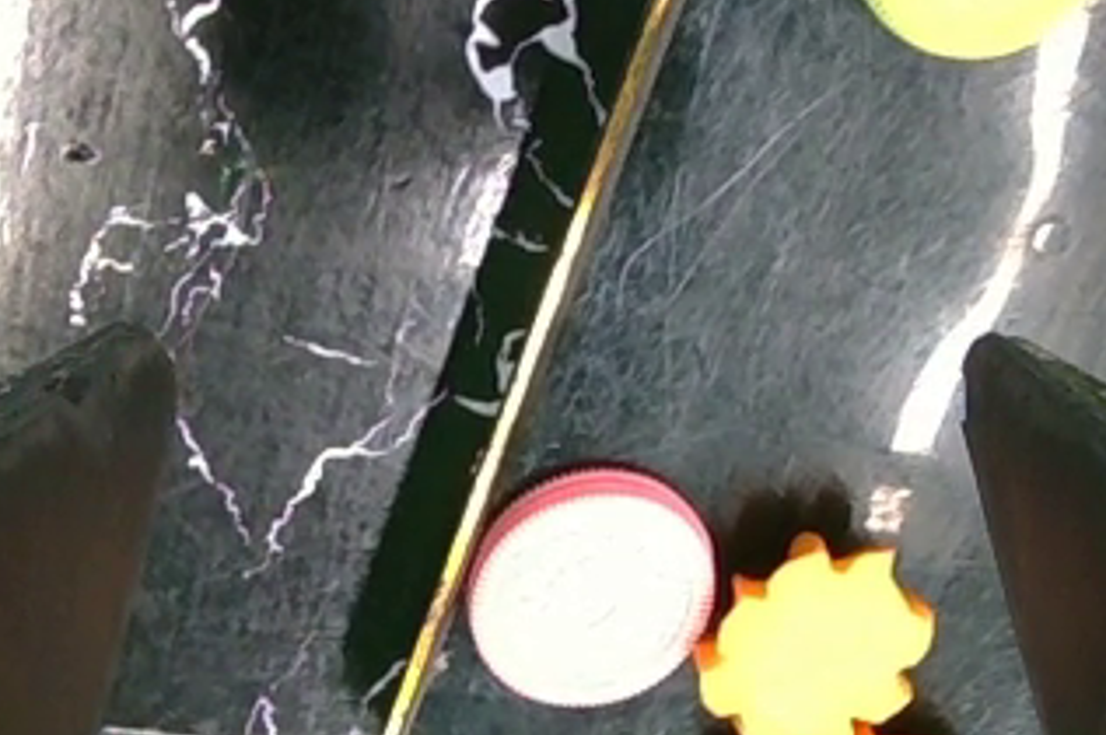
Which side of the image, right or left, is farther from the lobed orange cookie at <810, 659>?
left
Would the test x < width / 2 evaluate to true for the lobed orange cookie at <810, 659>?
no
